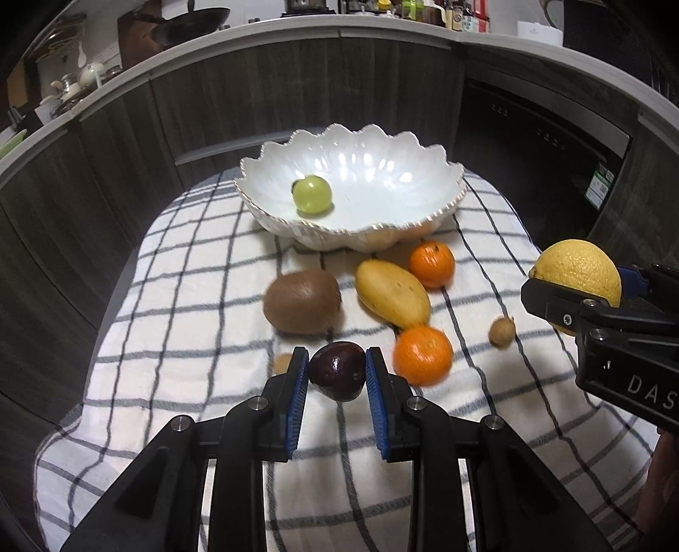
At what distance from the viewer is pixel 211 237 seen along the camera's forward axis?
1.032ft

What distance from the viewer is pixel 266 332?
225 millimetres

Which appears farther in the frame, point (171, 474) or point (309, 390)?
point (309, 390)

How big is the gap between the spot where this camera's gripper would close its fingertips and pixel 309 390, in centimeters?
7.6

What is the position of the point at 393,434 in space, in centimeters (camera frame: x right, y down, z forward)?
(1.6, 4.1, 6.4)

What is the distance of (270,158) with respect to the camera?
34.4 centimetres

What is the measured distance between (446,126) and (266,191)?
0.787 m

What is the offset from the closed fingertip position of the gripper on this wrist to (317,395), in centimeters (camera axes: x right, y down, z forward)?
(-1.4, 4.6, 5.7)

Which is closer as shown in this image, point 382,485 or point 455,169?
point 382,485

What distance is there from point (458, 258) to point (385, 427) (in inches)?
10.05

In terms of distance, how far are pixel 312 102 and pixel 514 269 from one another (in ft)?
2.419

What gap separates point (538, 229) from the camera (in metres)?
0.492

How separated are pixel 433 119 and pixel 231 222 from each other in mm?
795

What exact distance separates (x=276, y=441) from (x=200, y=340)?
19.4 centimetres

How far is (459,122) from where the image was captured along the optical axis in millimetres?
691

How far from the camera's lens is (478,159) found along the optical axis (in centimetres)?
66.7

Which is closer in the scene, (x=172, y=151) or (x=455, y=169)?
(x=455, y=169)

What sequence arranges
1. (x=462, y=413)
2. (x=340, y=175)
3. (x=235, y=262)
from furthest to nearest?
(x=340, y=175) > (x=235, y=262) > (x=462, y=413)

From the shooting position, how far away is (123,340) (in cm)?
21.5

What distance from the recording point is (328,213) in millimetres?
319

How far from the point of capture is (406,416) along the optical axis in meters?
0.070

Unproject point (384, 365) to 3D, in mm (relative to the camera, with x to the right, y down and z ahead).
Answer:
(19, 30, 100)

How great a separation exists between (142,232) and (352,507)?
1.212m

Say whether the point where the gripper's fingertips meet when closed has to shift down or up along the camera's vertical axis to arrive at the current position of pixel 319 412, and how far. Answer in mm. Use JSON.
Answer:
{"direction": "down", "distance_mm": 57}

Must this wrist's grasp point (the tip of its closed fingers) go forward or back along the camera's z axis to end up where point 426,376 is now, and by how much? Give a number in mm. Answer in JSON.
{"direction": "forward", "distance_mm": 39}

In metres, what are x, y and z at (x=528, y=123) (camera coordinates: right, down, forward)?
(0.462, -0.400, 0.403)

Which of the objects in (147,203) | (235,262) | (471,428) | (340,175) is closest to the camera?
(471,428)
